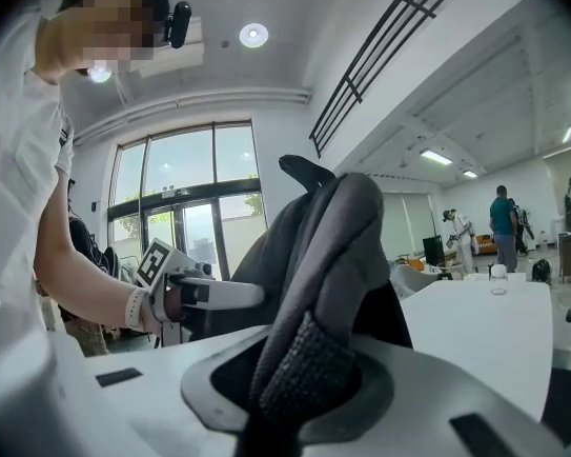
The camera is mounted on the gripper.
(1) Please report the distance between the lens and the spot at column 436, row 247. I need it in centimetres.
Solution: 308.7 cm or so.
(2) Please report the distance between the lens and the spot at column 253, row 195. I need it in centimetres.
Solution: 334.6 cm or so.
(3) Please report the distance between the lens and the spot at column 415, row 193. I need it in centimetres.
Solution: 417.0 cm or so.
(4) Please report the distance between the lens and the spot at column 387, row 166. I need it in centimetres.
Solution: 319.2 cm or so.
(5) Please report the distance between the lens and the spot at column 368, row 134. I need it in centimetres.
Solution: 176.8 cm or so.
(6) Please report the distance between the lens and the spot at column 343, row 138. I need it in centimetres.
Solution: 225.0 cm or so.
